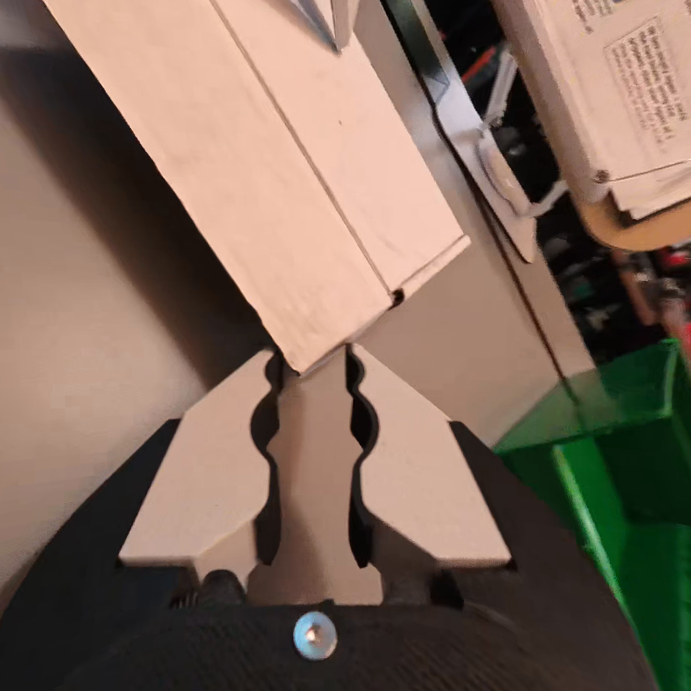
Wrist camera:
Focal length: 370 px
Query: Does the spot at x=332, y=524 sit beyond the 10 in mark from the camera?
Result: Nope
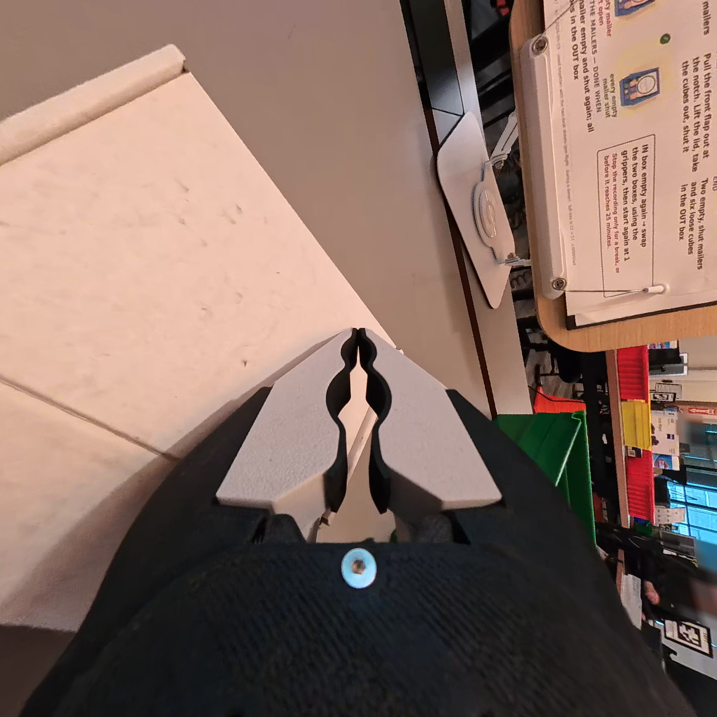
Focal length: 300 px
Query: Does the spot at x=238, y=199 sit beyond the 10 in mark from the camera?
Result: Nope
